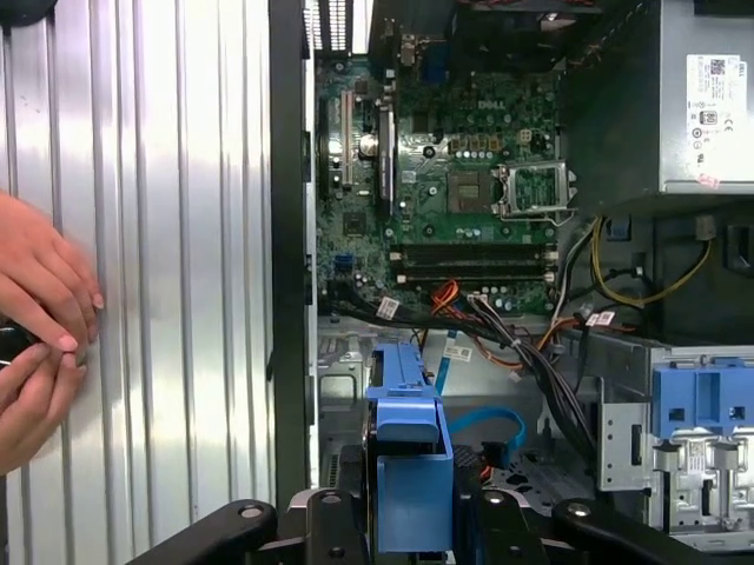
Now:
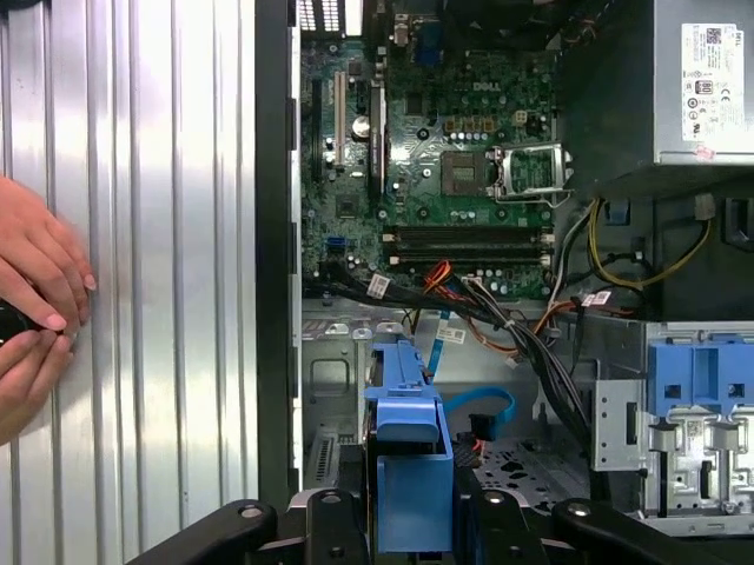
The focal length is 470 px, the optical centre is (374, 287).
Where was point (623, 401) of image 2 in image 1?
[629, 424]
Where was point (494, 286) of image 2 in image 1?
[498, 303]
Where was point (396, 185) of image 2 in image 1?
[403, 203]
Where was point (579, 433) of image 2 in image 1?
[583, 449]
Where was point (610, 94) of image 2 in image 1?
[615, 119]
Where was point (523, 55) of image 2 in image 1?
[528, 75]
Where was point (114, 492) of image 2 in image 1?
[125, 507]
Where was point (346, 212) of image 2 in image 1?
[354, 230]
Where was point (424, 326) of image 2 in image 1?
[431, 343]
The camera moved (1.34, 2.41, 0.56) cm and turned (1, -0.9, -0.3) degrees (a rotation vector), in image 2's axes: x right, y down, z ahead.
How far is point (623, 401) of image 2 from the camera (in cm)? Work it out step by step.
Match in image 1: (629, 424)
Lens distortion: small
With the camera's turn undone = (629, 424) rotated by (-1, 0.9, 0.3) degrees = (639, 436)
Parallax in y = 436 - 401 = 35 px
Pixels from centre = 436 - 287 = 149 px
Depth = (focal length · move down - pixels from centre · move ahead) / parallax = (470 · 2.41 - 149 · 0.56) / 35 = (1132.7 - 83.44) / 35 = 1049.26 / 35 = 30.0 cm
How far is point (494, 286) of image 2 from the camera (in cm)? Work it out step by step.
Match in image 1: (498, 303)
Lens distortion: small
With the camera's turn undone = (498, 303) rotated by (-1, 0.9, 0.3) degrees = (506, 312)
Parallax in y = 312 - 286 = 26 px
Pixels from centre = 312 - 287 = 25 px
Depth = (focal length · move down - pixels from centre · move ahead) / parallax = (470 · 2.41 - 25 · 0.56) / 26 = (1132.7 - 14) / 26 = 1118.7 / 26 = 43.0 cm
